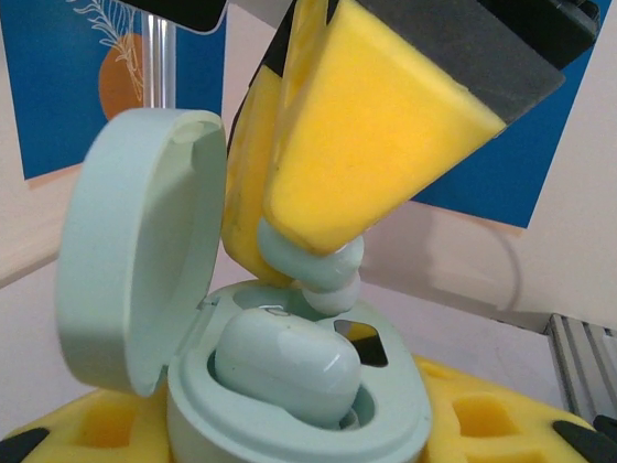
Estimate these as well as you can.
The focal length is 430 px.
Operator: Give me the depth of the open mint charging case located at (x=303, y=423). Use cm. Round it. Format: JSON
Robot: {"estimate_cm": 6}
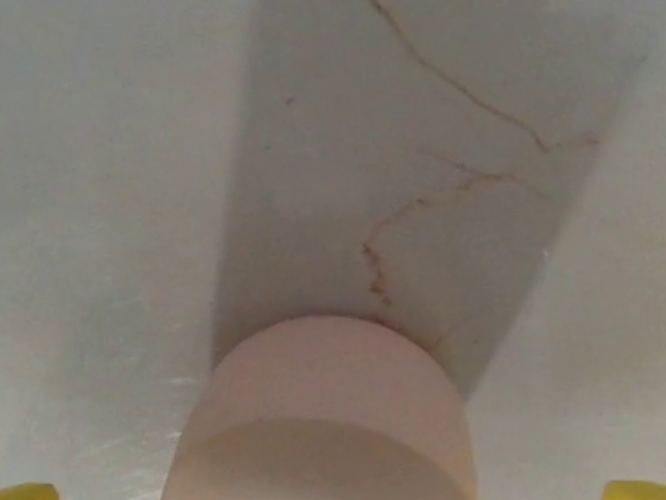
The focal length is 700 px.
Operator: Give me the depth of the spot at (x=483, y=346). Use cm. Round it. Format: JSON
Robot: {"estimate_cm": 10}
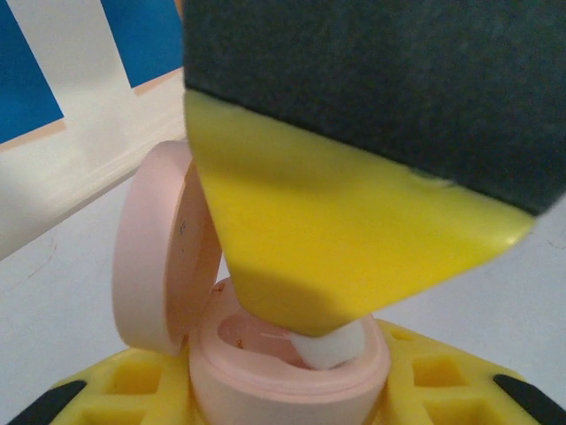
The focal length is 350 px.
Operator: Give me the depth of the pink charging case located at (x=283, y=382). Use cm. Round it. Format: JSON
Robot: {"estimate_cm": 5}
